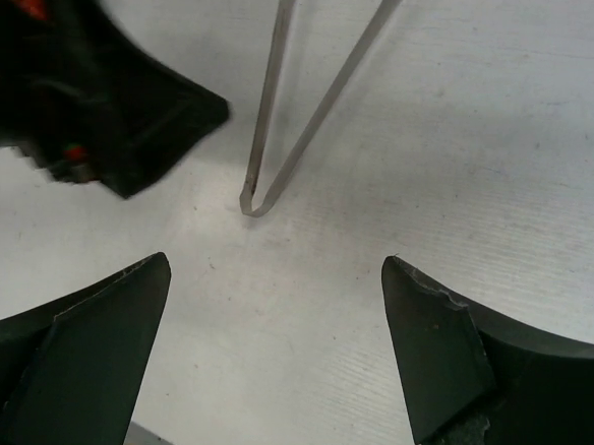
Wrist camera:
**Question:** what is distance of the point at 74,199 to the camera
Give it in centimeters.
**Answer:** 41.6 centimeters.

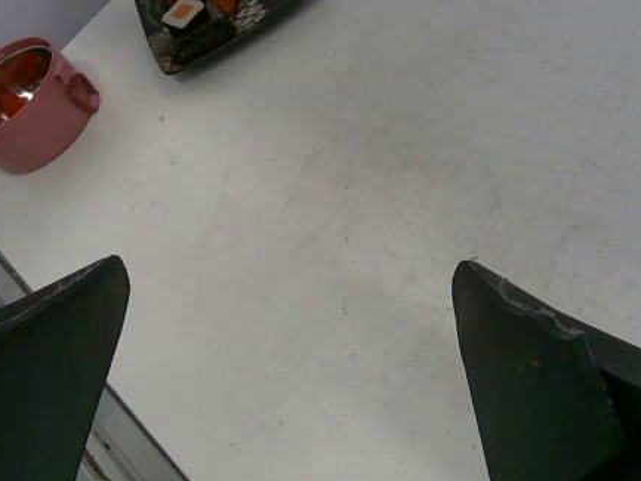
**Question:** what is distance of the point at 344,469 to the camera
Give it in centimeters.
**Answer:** 36.8 centimeters.

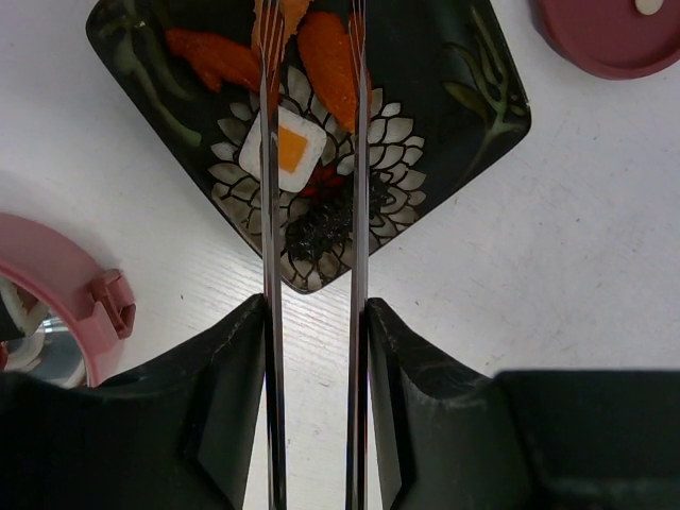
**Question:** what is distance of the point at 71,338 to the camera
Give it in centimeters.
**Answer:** 26.1 centimeters.

